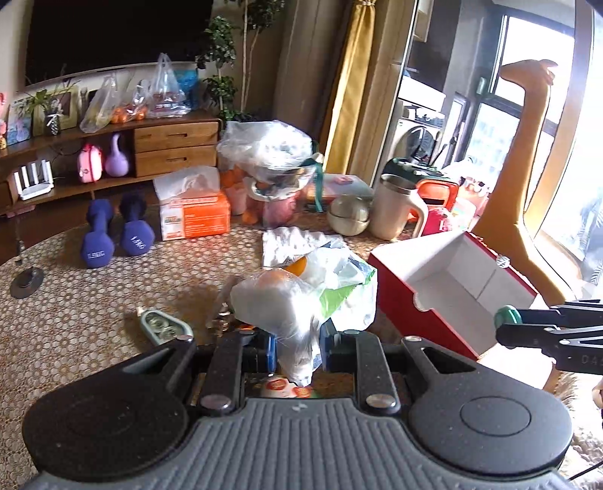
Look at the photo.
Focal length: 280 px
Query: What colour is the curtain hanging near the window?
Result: Golden yellow
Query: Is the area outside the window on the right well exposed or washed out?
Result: It is very bright and looks washed out.
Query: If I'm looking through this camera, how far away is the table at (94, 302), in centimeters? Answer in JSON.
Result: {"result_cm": 34.6}
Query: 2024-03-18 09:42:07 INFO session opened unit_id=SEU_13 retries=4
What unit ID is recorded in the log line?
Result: The unit ID recorded is SEU_13.
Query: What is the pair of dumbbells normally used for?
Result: They are normally used for exercise and strength training.
